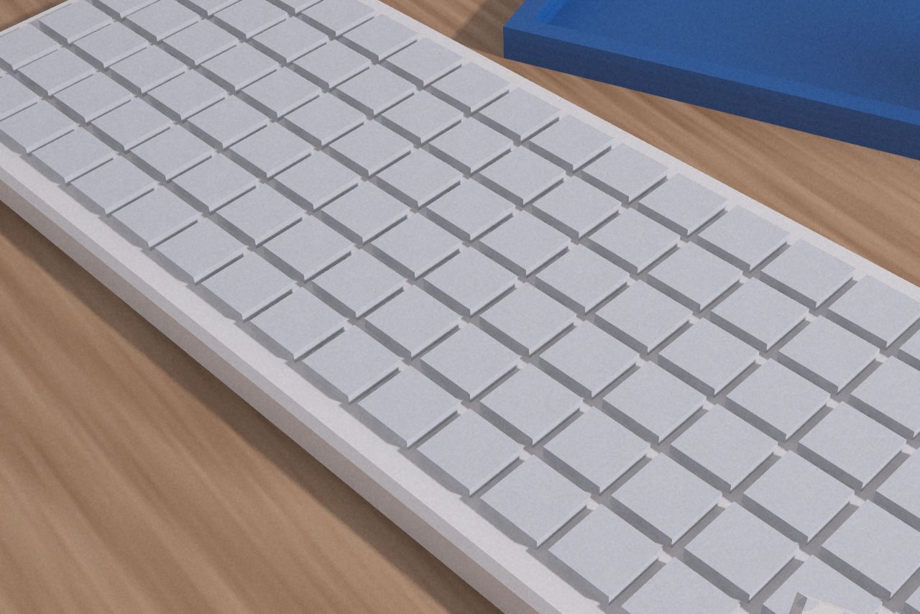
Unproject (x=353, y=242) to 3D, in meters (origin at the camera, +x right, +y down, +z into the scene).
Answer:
(-0.027, -0.016, 0.352)

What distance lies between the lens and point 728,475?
290mm

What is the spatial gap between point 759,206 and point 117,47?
19.4 cm

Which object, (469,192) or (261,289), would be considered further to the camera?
(469,192)

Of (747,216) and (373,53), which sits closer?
(747,216)

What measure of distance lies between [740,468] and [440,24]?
0.211m

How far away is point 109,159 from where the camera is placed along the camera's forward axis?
37.9 cm

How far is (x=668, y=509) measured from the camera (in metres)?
0.284

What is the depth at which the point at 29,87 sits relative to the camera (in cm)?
40.7

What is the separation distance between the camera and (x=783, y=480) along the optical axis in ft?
0.945

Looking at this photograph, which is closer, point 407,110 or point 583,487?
point 583,487

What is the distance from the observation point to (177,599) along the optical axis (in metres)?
0.293

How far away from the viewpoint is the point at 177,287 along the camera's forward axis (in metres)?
0.342

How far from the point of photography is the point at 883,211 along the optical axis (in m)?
0.375

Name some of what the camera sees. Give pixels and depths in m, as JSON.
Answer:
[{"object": "keyboard", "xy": [483, 303], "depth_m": 0.331}]

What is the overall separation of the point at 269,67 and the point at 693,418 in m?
0.173

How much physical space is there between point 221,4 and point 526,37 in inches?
3.71

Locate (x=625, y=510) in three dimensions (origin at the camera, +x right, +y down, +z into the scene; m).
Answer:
(0.034, 0.041, 0.286)
